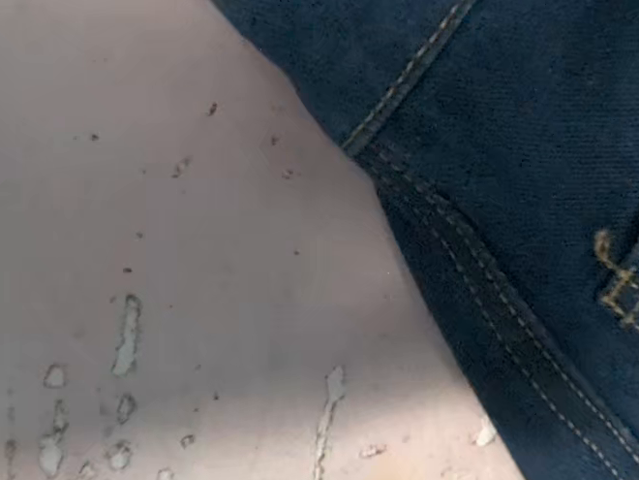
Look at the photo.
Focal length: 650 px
Prompt: Who's closer to the camera, pixel (529, 193) or pixel (3, 317)?
Response: Pixel (529, 193)

Prompt: What is the depth value of pixel (365, 100) (centimeters)? No need to be exact. Don't use digits.
Response: Fifteen centimetres

Prompt: camera to pixel (328, 49) distance pls
[centimeters] No need to be exact. Don't use digits.
Response: Fifteen centimetres

Prompt: How far do you reckon pixel (3, 317) is from pixel (328, 49) (centimeters)? No need to be exact. Don't use digits.
Response: Nine centimetres

Prompt: Check whether the distance from the camera to pixel (214, 88) exceeds 8 centimetres.
Response: Yes

